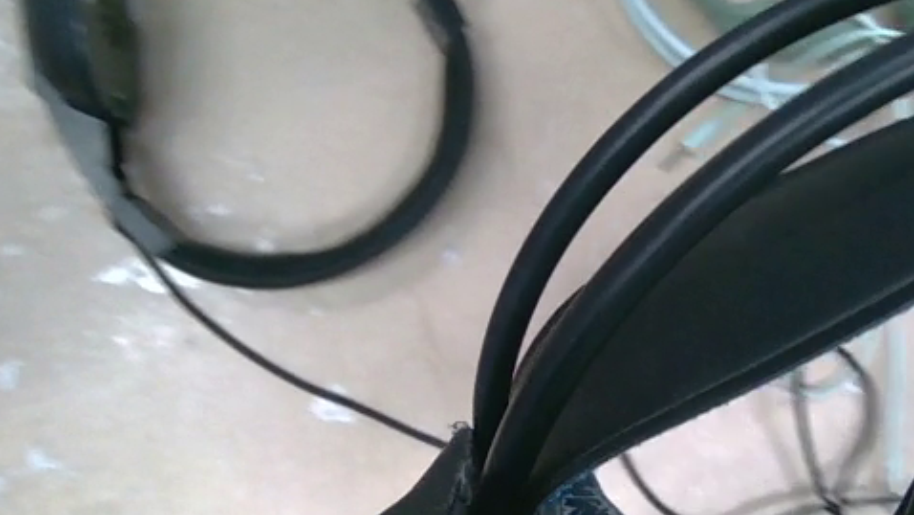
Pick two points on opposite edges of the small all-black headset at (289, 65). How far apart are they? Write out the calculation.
True size ≈ 16.1 cm
Endpoints: (33, 65), (471, 65)
Apparent size = 471 - 33 = 438 px
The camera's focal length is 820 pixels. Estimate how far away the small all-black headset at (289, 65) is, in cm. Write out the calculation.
Depth = focal length · true size / apparent size = 820 · 16.1 / 438 = 30.1 cm
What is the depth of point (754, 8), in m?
0.400
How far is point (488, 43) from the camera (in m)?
0.378
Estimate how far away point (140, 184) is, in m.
0.351
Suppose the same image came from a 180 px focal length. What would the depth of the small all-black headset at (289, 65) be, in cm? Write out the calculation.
Depth = focal length · true size / apparent size = 180 · 16.1 / 438 = 6.6 cm
